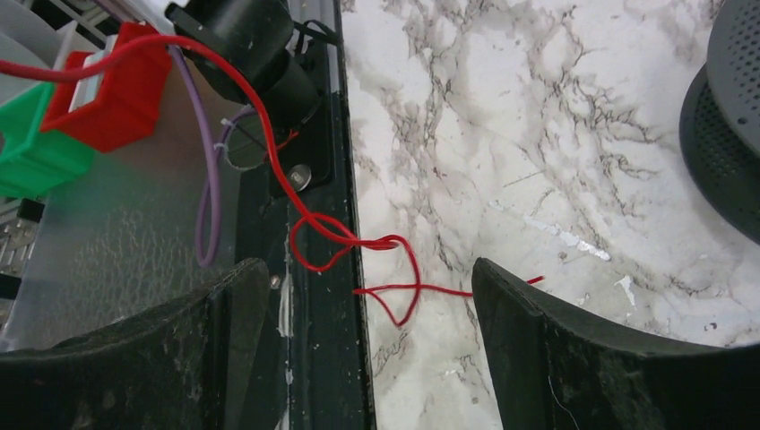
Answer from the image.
Estimate depth: the black perforated spool at (721, 161).
Maybe 23.5 cm.
What left-right shift would put the TCP in line with the black perforated spool at (721, 161)?
From here, 21.3 cm right.
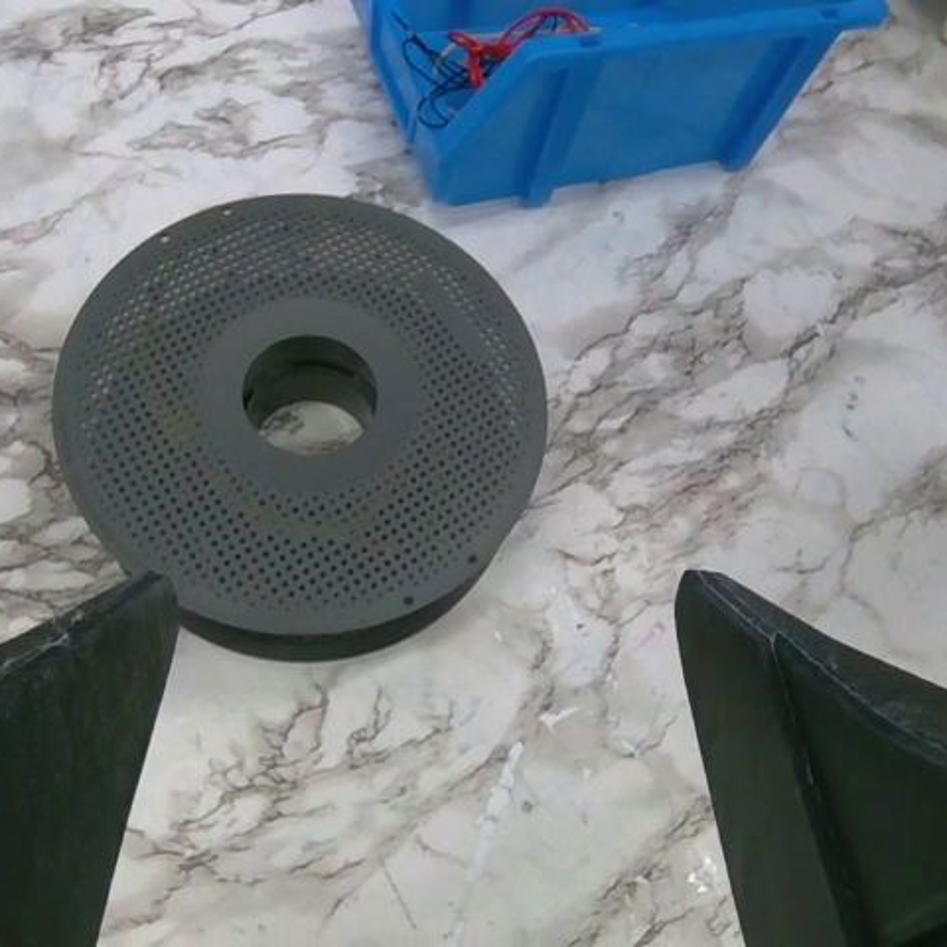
Estimate depth: the black perforated spool at (287, 300).
Maybe 36.3 cm.
What left-right shift would put the TCP in line with the blue bin at (652, 93)?
From here, 10.4 cm right.
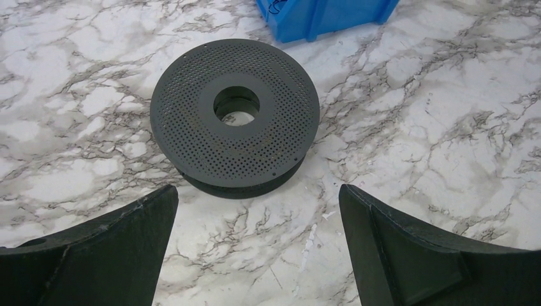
Estimate depth: the blue bin at (299, 19).
Maybe 40.8 cm.
What left-right shift would put the TCP in line with the blue bin at (299, 19)?
From here, 4.9 cm right.
